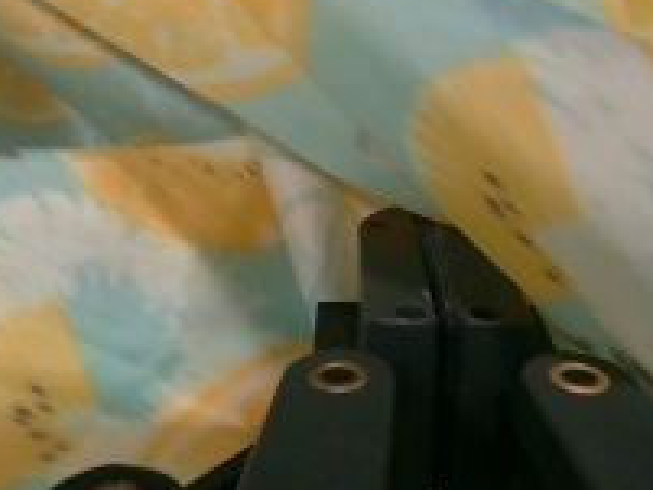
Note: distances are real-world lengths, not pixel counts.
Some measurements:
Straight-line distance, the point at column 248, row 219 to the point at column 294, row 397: 4.3 centimetres.
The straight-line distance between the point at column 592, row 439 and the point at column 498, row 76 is 3.9 centimetres.
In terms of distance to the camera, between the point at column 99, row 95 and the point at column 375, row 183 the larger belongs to the point at column 99, row 95.
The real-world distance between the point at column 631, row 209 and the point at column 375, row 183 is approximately 3.5 centimetres.
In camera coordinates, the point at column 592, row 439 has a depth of 6.2 centimetres.
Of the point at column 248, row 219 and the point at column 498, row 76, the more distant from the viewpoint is the point at column 248, row 219.
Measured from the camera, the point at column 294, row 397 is 6.8 centimetres away.
